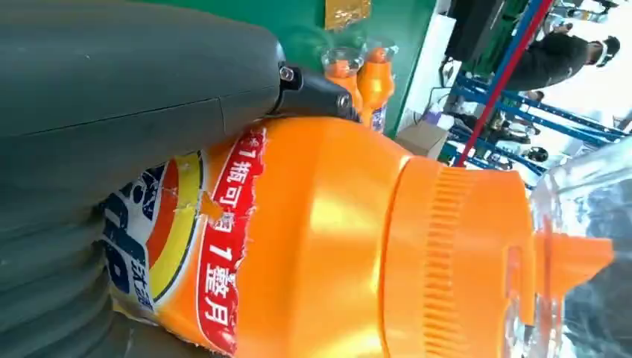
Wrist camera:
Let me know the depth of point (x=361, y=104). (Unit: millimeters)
511mm.
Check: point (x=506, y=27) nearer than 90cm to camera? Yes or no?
No.
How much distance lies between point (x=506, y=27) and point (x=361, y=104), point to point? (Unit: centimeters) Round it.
212cm.
